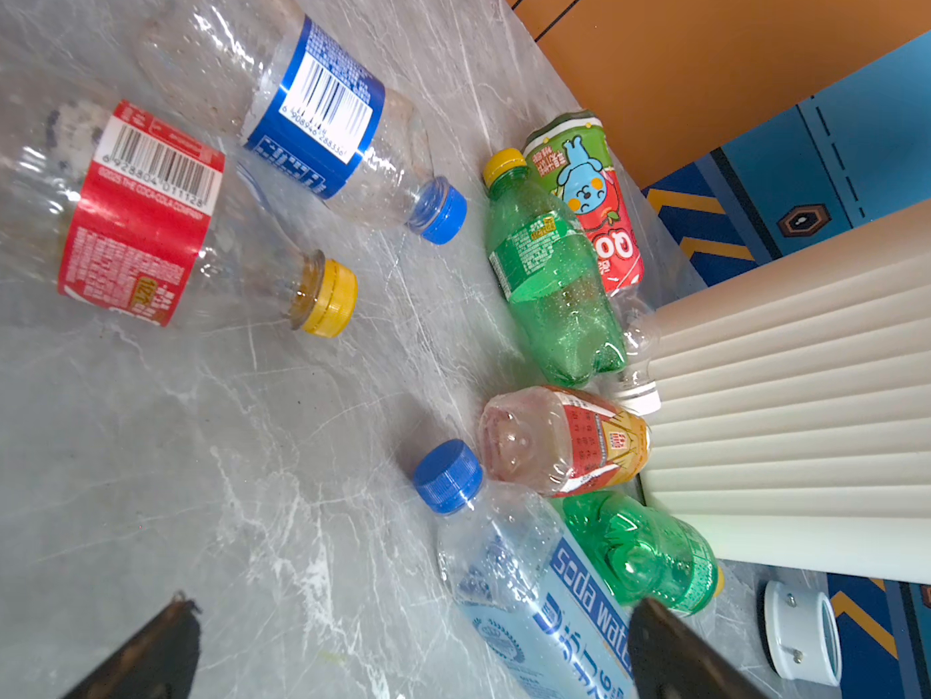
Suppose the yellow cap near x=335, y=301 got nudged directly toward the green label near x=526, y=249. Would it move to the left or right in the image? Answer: Right
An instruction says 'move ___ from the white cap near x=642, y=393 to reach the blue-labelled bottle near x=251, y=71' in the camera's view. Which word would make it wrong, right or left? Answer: Right
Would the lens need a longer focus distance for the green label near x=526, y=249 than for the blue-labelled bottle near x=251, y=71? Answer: Yes
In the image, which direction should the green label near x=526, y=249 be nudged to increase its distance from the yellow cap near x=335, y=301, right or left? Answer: Right
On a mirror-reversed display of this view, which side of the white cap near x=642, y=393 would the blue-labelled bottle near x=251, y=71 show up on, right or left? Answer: Right
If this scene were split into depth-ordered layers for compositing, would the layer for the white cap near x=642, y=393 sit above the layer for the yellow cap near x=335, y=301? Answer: No
